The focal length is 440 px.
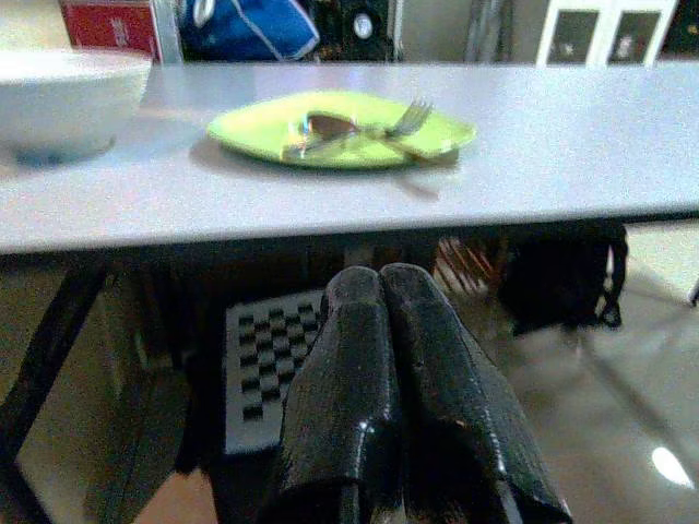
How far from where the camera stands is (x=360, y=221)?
28.9 cm

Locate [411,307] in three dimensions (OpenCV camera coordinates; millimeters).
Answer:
(11, 9, 77)

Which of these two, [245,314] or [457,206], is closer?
[457,206]

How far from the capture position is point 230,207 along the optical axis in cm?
30.3

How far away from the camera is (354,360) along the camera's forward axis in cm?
6.4

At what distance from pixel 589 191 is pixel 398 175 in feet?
0.49

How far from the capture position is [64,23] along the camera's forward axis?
32.88 inches

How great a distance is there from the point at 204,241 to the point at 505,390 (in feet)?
0.76

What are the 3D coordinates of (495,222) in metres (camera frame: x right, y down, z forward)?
(0.100, -0.023, 0.297)

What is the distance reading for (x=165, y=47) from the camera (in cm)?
90.0

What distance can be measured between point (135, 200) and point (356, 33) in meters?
1.08

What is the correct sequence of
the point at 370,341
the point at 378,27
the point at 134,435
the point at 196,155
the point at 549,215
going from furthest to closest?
the point at 378,27
the point at 134,435
the point at 196,155
the point at 549,215
the point at 370,341

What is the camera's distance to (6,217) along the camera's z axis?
0.29 m

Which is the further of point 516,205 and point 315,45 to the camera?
point 315,45

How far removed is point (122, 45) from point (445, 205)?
870 mm

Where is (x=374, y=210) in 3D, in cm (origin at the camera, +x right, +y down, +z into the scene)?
(1.7, -3.2, 30.4)

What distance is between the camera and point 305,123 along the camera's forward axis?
444 mm

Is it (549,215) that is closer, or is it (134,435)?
(549,215)

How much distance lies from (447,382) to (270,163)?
33.4 centimetres

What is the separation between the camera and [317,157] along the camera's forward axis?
348 millimetres

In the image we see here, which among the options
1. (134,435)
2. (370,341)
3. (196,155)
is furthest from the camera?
(134,435)

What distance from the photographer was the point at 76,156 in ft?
1.17

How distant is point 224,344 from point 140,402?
0.28m
